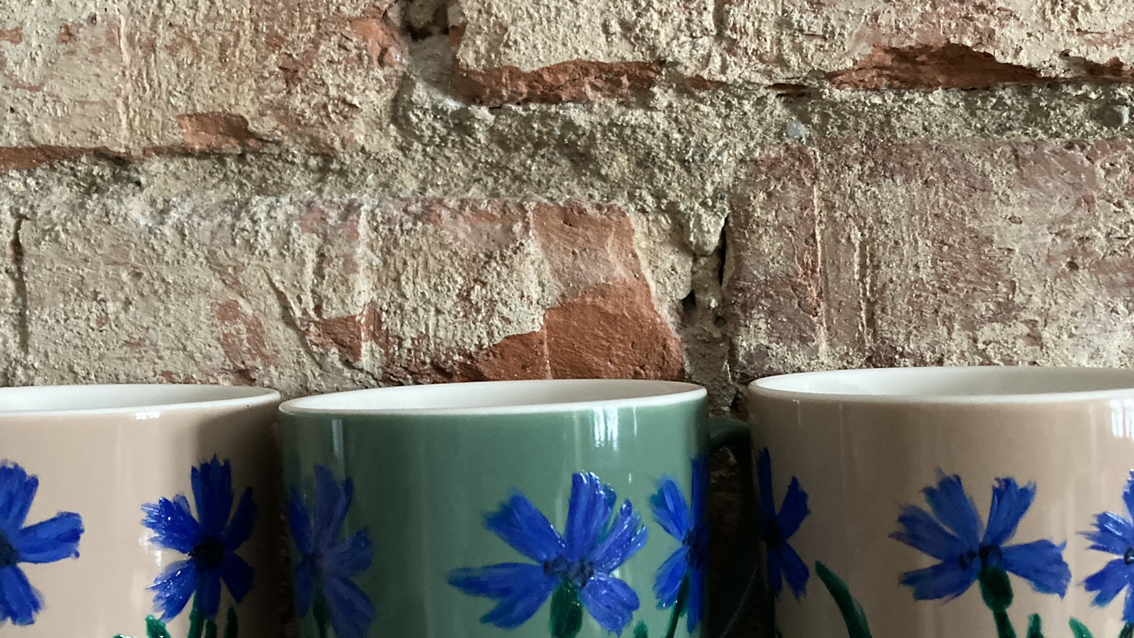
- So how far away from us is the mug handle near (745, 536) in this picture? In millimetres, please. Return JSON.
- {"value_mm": 296}
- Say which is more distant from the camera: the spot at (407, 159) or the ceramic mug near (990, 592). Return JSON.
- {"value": "spot at (407, 159)"}
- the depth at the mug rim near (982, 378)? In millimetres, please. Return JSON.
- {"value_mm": 296}
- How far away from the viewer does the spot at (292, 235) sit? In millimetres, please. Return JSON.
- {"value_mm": 319}
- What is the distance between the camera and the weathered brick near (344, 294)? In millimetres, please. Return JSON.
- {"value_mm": 316}
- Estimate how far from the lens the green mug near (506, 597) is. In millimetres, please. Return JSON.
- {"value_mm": 248}
